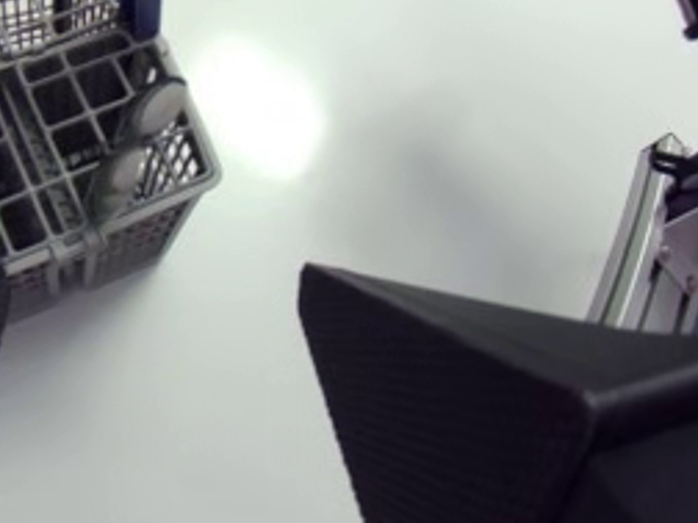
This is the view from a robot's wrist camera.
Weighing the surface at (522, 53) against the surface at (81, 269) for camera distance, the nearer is the surface at (81, 269).
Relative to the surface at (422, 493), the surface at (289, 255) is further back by 10.5 inches.
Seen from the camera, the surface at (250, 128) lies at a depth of 14.2 inches.
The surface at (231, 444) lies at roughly 12.4 inches from the camera.
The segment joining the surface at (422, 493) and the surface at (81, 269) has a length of 9.6 inches.
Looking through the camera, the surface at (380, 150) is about 15.4 inches away.
